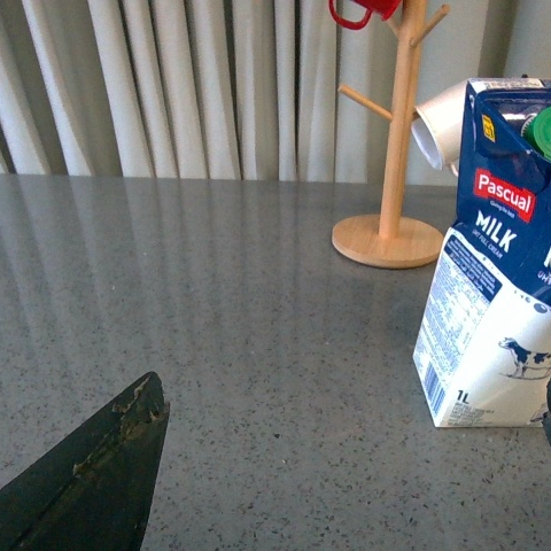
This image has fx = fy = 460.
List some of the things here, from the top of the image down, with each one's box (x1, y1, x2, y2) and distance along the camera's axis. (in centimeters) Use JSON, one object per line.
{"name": "wooden mug tree", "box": [332, 0, 449, 269], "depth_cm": 51.1}
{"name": "white mug", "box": [411, 80, 467, 170], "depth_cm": 43.0}

